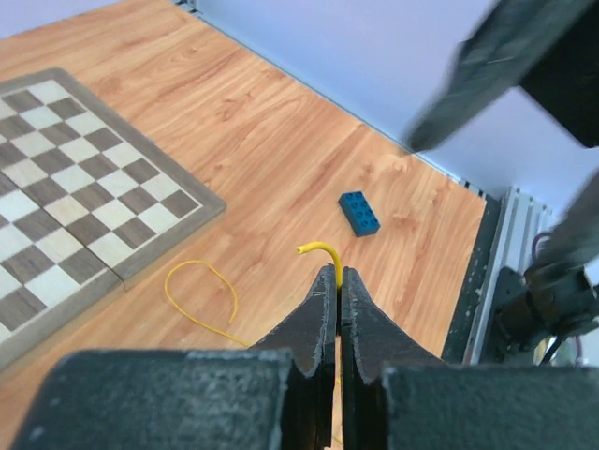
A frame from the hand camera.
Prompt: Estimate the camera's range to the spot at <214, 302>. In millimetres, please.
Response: 441 millimetres, roughly.

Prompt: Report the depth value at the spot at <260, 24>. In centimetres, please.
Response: Roughly 78.1 centimetres.

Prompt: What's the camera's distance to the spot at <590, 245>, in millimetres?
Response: Looks like 81 millimetres.

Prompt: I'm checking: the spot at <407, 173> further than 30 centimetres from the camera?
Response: Yep

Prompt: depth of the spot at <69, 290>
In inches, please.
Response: Around 15.1 inches.

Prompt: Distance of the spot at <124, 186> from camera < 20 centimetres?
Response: Nope

